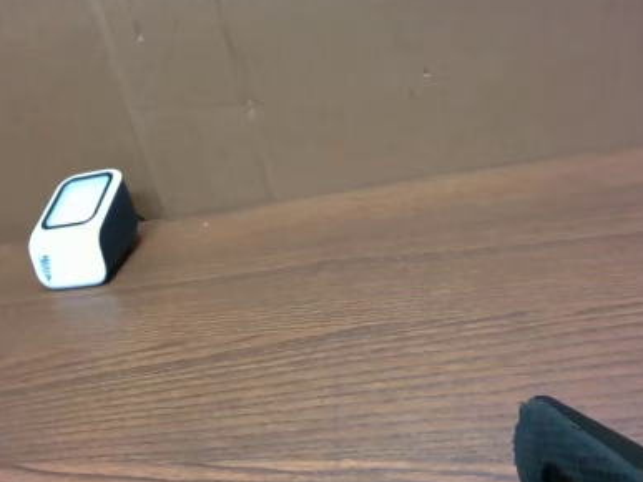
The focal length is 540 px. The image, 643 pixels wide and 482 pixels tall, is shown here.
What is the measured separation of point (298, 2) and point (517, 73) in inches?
9.20

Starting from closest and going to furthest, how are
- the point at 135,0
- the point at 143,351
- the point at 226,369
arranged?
the point at 226,369, the point at 143,351, the point at 135,0

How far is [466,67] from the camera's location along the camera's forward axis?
0.564 m

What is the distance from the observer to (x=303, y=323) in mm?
434

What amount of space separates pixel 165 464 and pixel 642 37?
0.556 metres

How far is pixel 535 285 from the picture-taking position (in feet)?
1.380

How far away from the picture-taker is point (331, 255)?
1.699 ft

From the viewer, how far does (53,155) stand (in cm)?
66.7

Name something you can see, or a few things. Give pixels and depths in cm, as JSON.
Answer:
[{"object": "scanner", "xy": [83, 230], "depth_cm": 54.4}]

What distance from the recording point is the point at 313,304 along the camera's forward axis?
452mm

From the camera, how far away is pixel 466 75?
0.568 m

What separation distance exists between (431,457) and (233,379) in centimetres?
15.1

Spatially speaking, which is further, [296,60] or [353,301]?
[296,60]

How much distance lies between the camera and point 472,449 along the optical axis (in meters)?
0.306

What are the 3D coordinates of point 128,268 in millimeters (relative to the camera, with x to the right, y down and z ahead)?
(-215, 31, 581)

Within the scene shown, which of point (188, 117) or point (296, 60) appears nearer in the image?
point (296, 60)

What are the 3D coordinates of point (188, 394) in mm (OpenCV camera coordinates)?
(-97, 111, 385)

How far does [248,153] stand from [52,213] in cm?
23.5
